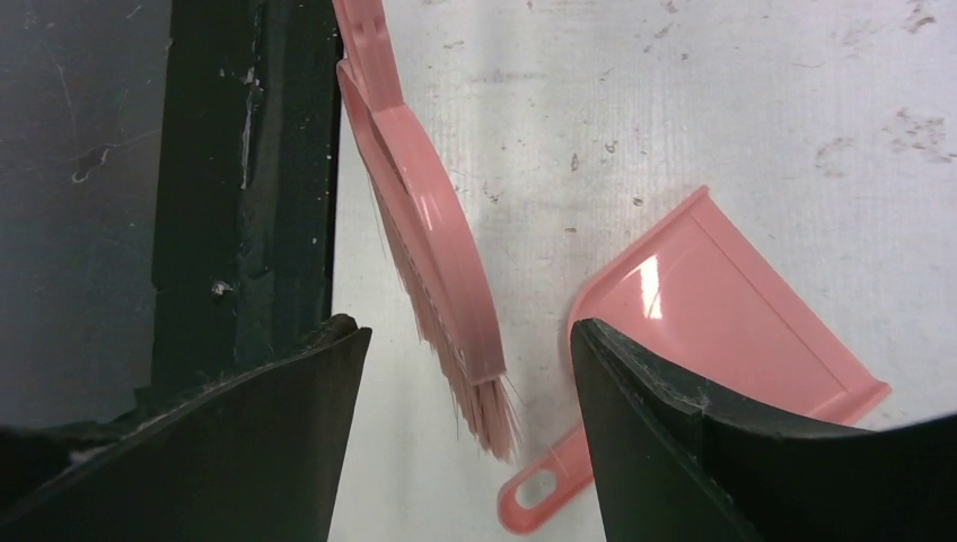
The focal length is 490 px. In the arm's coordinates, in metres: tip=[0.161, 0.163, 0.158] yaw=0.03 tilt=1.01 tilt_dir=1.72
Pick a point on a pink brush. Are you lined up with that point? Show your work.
Pink brush: at (433, 248)
Going straight down, the gripper lands at: (513, 331)
Offset right in the picture ~ 0.003 m
Offset up in the picture ~ 0.018 m
Picture right, in the arm's axes = (cos(yaw), sin(yaw)) = (cos(0.03), sin(0.03)) = (1.000, 0.030)
Picture up, in the arm's axes = (-sin(yaw), cos(yaw)) = (-0.030, 1.000)
Move = offset right * picture right + offset up * picture up = 0.003 * (1.000, 0.030) + 0.018 * (-0.030, 1.000) = (0.002, 0.018) m
Goal = tip + move = (0.161, 0.163) + (0.002, 0.018) = (0.163, 0.181) m
Length of the move = sqrt(0.002**2 + 0.018**2) = 0.018 m
Lined up (within 0.02 m)? 0.018 < 0.02, so yes
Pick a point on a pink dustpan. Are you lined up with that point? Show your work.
Pink dustpan: at (688, 293)
Going straight down, the gripper lands at: (513, 331)
Offset right in the picture ~ 0.103 m
Offset up in the picture ~ 0.022 m
Picture right, in the arm's axes = (cos(yaw), sin(yaw)) = (cos(0.03), sin(0.03)) = (1.000, 0.030)
Picture up, in the arm's axes = (-sin(yaw), cos(yaw)) = (-0.030, 1.000)
Move = offset right * picture right + offset up * picture up = 0.103 * (1.000, 0.030) + 0.022 * (-0.030, 1.000) = (0.102, 0.025) m
Goal = tip + move = (0.161, 0.163) + (0.102, 0.025) = (0.263, 0.188) m
Length of the move = sqrt(0.102**2 + 0.025**2) = 0.105 m
Lined up (within 0.02 m)? 0.105 >= 0.02, so no
